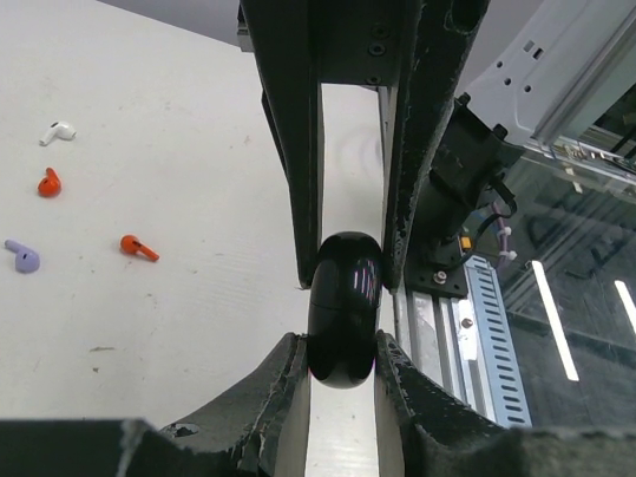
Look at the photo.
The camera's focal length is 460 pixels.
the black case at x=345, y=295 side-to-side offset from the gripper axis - 0.1 cm right.
